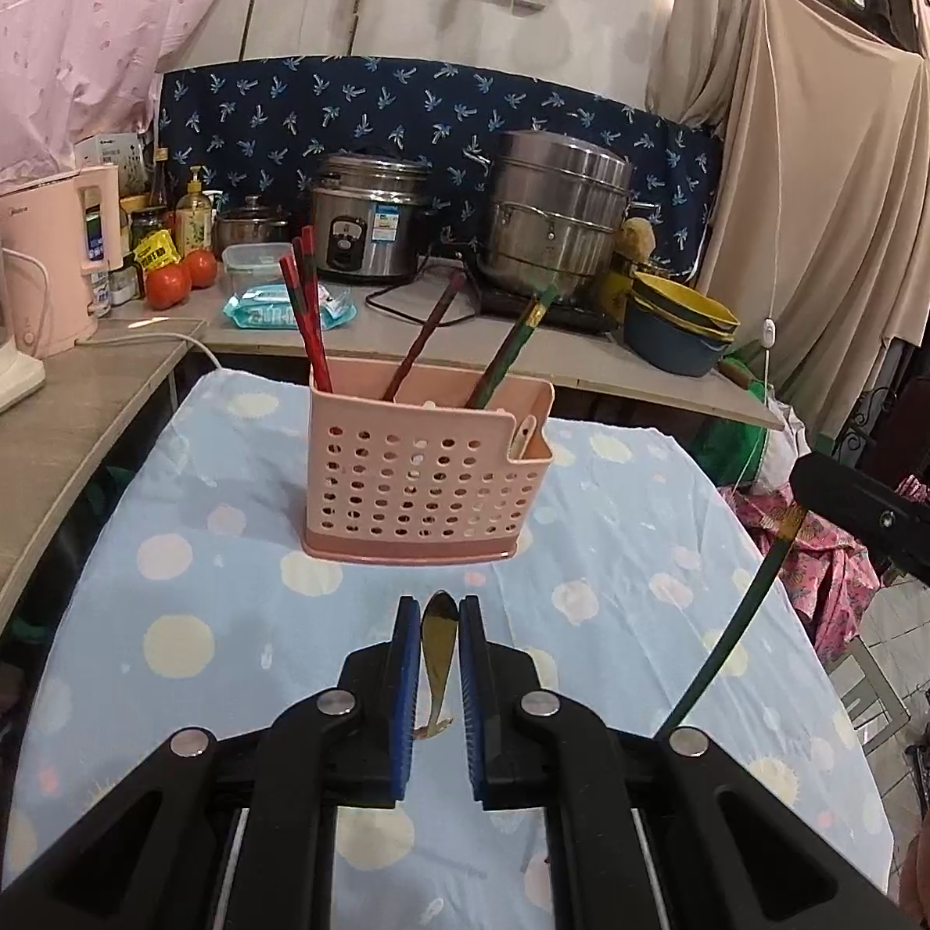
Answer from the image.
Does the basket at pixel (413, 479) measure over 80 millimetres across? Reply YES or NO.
YES
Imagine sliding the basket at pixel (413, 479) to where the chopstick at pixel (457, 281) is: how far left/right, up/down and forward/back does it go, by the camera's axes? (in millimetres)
right by 32 millimetres, up by 148 millimetres and back by 7 millimetres
